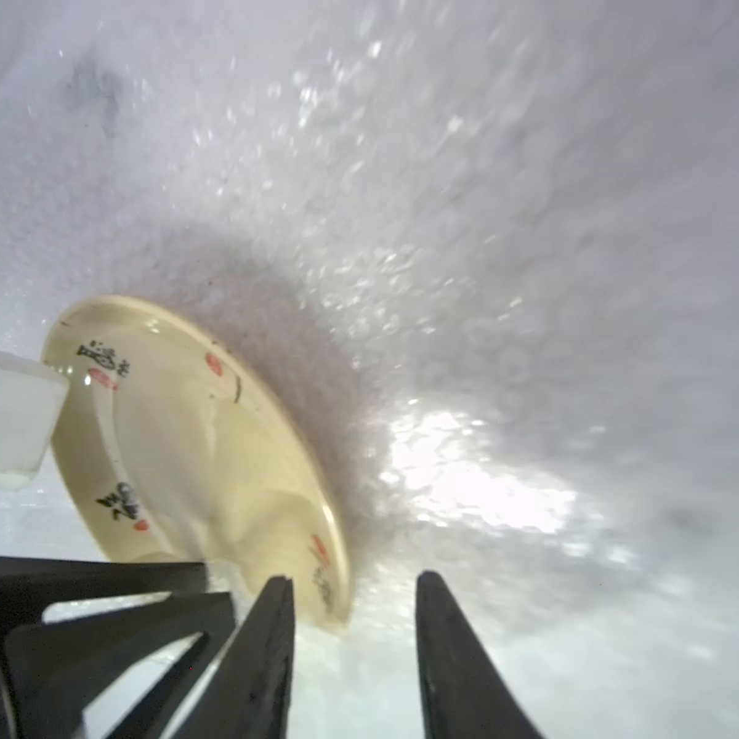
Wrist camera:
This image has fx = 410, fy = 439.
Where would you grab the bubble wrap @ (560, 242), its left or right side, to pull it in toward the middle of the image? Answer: Left
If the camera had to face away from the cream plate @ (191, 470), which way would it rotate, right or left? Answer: Right
